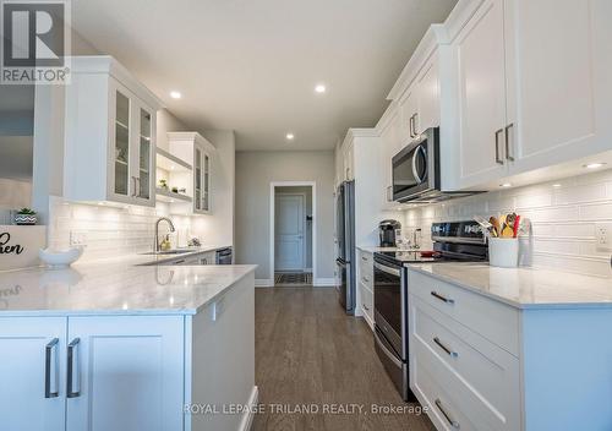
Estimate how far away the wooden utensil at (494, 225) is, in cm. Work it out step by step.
Opposite edges: (492, 215), (496, 237)
Physical span: about 12.0 cm
Span in pixels = sqrt((496 - 492)^2 + (237 - 215)^2) = 22 px
Focal length: about 320 px
Depth = focal length * physical span / span in pixels = 320 * 12.0 / 22 = 174.5 cm
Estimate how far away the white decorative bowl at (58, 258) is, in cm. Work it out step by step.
Opposite edges: (39, 257), (82, 254)
Physical span: about 27.4 cm
Span in pixels = sqrt((82 - 39)^2 + (257 - 254)^2) = 43 px
Depth = focal length * physical span / span in pixels = 320 * 27.4 / 43 = 203.9 cm
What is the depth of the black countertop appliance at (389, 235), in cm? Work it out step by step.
Opposite edges: (390, 219), (390, 247)
Physical span: about 33.5 cm
Span in pixels = 247 - 219 = 28 px
Depth = focal length * physical span / span in pixels = 320 * 33.5 / 28 = 382.9 cm
